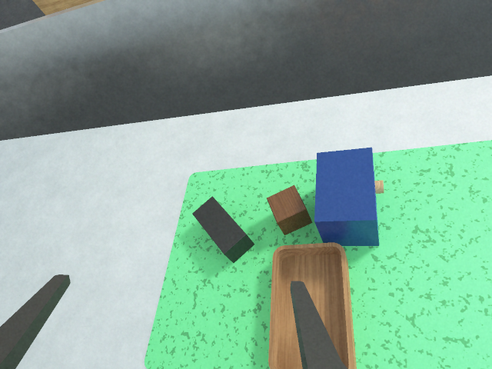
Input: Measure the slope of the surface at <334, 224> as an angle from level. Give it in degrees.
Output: 89
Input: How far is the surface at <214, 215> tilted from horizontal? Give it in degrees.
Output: 0
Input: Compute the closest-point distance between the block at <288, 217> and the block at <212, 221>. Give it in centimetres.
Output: 4.8
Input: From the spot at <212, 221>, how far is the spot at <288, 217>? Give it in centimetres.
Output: 12.4
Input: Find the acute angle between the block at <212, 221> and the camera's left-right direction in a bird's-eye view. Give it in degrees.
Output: 53
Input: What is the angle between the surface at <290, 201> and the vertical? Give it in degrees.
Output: 90
